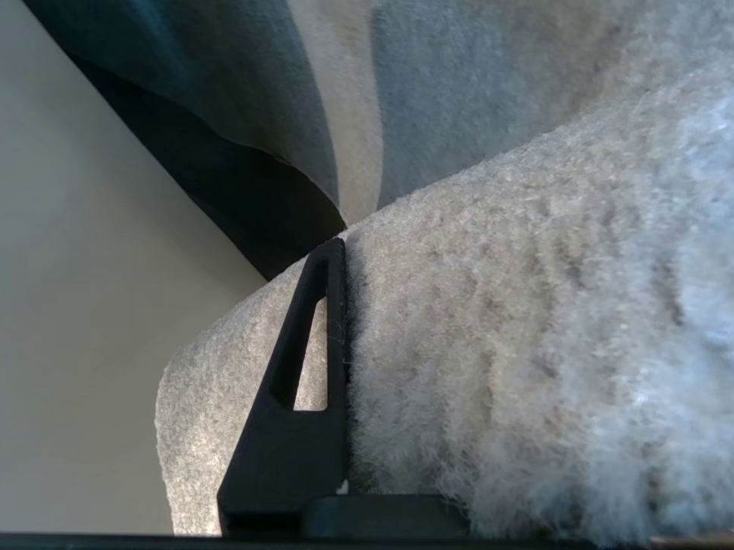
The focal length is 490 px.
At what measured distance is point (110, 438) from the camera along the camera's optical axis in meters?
0.317

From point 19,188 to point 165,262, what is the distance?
10.1 cm

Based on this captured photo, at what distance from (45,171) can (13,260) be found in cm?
4.8

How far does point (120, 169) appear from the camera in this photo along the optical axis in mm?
270

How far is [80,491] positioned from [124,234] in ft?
0.572

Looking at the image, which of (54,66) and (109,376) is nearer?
(54,66)

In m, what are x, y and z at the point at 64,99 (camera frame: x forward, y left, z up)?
(0.234, 0.150, 0.087)

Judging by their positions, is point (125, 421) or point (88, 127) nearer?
point (88, 127)

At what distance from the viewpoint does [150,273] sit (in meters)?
0.308

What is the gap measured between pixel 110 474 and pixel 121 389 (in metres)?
0.064

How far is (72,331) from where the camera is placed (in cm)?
27.5

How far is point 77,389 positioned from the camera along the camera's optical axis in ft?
0.945

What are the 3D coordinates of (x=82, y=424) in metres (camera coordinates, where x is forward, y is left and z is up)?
(0.297, 0.179, -0.094)

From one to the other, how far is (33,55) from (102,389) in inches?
7.68

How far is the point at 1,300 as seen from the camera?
23.7cm

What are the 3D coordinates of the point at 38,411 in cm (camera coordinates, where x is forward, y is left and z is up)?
(27.2, 19.1, -7.9)

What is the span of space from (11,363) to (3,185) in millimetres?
97

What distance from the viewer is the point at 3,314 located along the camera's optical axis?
0.788ft

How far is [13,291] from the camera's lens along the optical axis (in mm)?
241

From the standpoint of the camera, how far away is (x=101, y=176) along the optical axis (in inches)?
10.28

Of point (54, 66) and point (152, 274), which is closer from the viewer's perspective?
point (54, 66)
